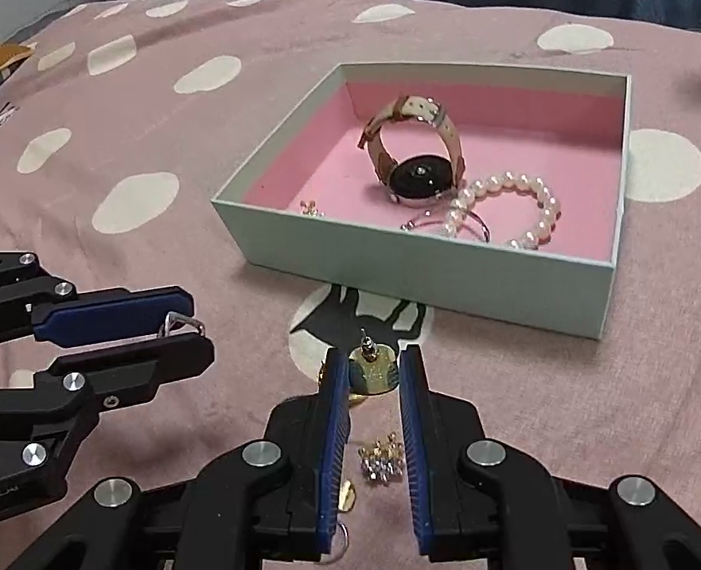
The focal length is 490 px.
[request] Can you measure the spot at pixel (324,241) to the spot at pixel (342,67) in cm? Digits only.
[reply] 15.9
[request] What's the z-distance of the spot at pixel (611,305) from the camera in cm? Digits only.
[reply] 19.7
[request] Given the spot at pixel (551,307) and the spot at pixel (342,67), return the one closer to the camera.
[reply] spot at pixel (551,307)
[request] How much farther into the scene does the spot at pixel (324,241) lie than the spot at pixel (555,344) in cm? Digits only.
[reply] 3.0
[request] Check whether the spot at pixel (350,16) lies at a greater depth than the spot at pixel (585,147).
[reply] Yes.
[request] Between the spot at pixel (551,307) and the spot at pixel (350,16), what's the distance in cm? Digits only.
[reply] 40.8
